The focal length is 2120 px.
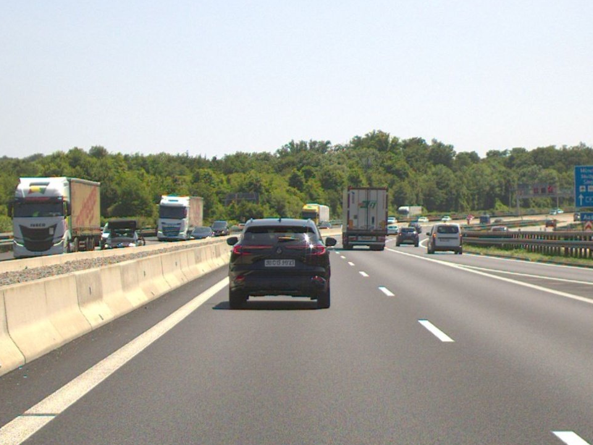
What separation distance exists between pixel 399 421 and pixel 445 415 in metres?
0.41

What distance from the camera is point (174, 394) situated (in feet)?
60.0

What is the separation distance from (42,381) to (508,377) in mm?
4412

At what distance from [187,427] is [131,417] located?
77 centimetres

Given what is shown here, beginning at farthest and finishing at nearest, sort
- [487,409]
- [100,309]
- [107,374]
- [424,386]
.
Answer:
[100,309] > [107,374] > [424,386] > [487,409]

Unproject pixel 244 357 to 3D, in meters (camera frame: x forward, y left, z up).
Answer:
(23.16, 0.56, -1.47)

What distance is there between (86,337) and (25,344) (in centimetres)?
464

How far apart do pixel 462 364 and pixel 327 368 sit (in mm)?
1587

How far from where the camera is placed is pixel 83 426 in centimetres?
1556

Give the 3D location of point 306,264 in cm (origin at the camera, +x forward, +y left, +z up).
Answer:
(3578, -16, -70)

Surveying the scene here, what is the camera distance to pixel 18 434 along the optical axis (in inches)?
584

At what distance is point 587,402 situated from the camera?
1775 cm

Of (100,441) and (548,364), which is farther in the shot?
(548,364)

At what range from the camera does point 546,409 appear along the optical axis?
668 inches

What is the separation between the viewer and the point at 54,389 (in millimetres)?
18890

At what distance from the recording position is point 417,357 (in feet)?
76.5

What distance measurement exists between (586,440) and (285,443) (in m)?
2.09

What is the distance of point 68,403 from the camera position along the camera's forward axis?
56.9ft

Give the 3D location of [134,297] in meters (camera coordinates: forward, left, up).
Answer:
(34.71, 2.65, -1.22)

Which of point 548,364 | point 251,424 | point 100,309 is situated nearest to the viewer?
point 251,424

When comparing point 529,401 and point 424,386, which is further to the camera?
point 424,386

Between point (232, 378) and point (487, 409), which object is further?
point (232, 378)

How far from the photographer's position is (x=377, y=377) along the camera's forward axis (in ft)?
65.7
